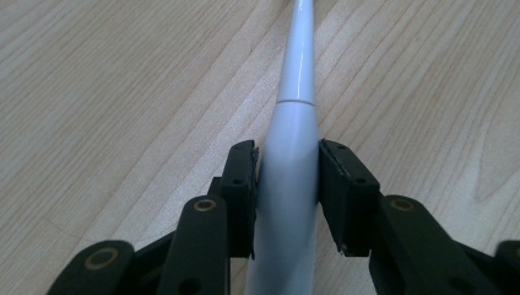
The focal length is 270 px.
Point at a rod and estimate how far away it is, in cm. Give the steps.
Position in the image: (280, 272)
Edge pixels: (263, 146), (316, 150)
Span in the image = sqrt((316 - 263)^2 + (150 - 146)^2) = 53 px
True span: about 1.8 cm
Distance = focal length * true span / span in the image = 270 * 1.8 / 53 = 9.2 cm
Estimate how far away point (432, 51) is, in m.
0.122
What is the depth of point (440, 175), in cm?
11.7
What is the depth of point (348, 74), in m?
0.121
